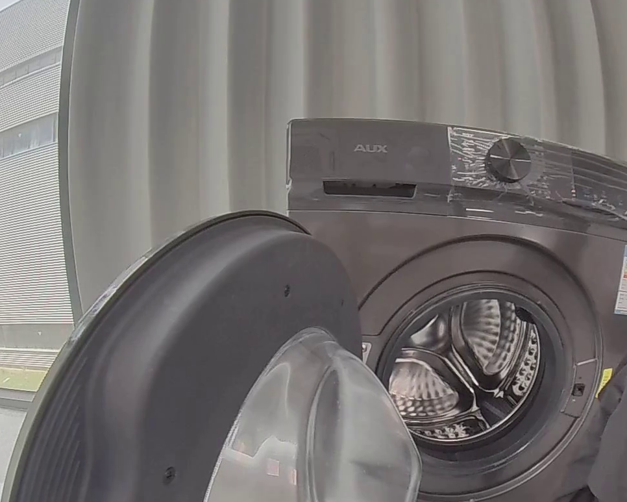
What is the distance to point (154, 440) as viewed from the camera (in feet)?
0.341

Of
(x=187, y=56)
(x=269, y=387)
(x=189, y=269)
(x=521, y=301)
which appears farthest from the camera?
(x=187, y=56)

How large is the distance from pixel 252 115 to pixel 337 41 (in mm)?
295

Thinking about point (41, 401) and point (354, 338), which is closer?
point (41, 401)

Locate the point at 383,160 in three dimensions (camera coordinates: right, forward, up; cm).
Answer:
(9.0, 44.1, 11.8)

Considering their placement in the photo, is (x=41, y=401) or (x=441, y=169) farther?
(x=441, y=169)

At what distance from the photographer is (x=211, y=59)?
0.820 metres

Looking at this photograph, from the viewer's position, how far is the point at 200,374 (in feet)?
0.433

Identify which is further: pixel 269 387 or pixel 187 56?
pixel 187 56

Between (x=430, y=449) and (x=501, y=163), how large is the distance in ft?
1.569

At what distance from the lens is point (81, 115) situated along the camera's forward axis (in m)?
0.826

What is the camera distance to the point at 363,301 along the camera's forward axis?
46.3cm

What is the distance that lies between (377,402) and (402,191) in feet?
0.886

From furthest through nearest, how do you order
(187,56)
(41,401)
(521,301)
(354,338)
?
(187,56), (521,301), (354,338), (41,401)

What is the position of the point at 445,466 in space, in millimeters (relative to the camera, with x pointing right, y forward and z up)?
(232, 469, -351)

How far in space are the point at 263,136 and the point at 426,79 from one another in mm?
467

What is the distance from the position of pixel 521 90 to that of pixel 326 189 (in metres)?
0.764

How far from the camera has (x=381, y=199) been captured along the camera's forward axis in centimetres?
44.7

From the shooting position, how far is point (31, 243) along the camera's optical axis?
1.006m

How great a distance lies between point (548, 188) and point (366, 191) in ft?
0.831

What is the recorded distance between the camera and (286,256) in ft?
0.692

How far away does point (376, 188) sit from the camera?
0.448 m

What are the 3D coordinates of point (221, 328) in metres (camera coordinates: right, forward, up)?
(-0.042, 0.148, -0.034)
